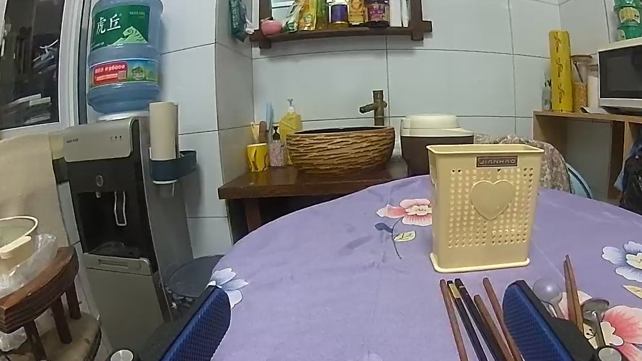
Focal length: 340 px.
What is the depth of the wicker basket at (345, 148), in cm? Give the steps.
Physical size ≈ 14.0 cm
Opposite edges: (340, 129), (342, 173)
Size in the image = √((342 - 340)² + (173 - 129)²) = 44 px
Depth = focal length · physical size / size in the image = 340 · 14.0 / 44 = 108.2 cm
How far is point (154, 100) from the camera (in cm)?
94.0
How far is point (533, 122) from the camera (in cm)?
146.0
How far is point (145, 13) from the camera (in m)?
0.781
